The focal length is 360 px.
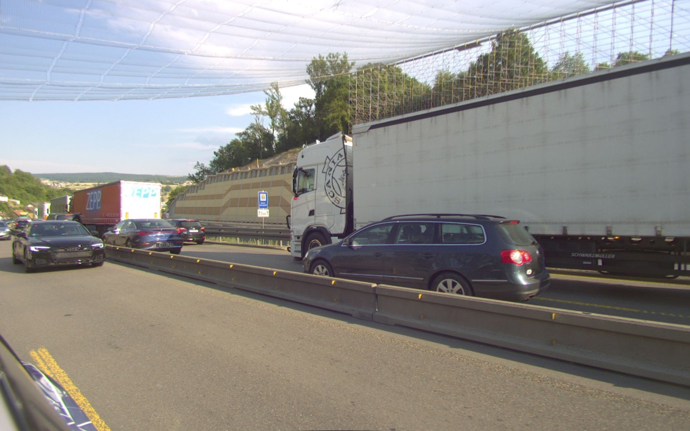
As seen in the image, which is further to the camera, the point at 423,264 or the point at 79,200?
the point at 79,200

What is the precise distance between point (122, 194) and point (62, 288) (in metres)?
18.4

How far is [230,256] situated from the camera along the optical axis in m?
14.2

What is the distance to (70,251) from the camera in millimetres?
11164

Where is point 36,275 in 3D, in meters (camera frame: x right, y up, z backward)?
(-8.12, -1.59, -9.61)

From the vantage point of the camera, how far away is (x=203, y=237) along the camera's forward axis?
20.4 metres

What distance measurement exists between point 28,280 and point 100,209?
21.2 metres

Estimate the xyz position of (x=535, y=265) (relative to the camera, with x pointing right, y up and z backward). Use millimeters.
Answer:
(2526, -641, -4629)

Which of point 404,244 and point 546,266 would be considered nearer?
point 546,266

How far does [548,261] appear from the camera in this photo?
4583 mm

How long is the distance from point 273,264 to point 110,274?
442cm

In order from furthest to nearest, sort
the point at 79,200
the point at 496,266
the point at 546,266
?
the point at 79,200 → the point at 496,266 → the point at 546,266

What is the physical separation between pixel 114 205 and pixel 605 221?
2700cm

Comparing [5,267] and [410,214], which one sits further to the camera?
[5,267]

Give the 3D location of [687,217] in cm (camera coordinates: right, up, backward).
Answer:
(545, -5, -561)

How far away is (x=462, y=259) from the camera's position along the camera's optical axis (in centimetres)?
522

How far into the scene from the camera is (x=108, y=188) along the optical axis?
2567cm

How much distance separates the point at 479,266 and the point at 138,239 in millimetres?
12420

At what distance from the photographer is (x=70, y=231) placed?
1324 centimetres

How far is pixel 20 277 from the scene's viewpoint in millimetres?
9344

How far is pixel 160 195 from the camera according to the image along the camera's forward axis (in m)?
25.3

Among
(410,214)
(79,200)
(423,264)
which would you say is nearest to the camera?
(423,264)

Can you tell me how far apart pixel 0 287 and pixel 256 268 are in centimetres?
564
